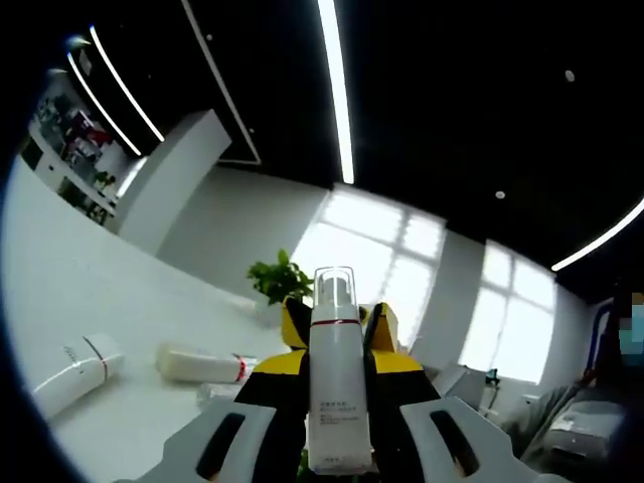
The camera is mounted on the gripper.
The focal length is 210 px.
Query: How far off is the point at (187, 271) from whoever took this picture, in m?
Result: 2.51 meters
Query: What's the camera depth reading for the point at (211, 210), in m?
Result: 2.84 meters
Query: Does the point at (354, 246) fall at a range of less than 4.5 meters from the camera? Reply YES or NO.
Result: YES
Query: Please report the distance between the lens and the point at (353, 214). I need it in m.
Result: 2.70 meters
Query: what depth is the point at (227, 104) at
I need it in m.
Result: 1.92 meters
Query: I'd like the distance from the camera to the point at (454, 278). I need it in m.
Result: 2.33 meters
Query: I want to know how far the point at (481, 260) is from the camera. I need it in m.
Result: 2.38 meters
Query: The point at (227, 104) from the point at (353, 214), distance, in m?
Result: 2.20 meters
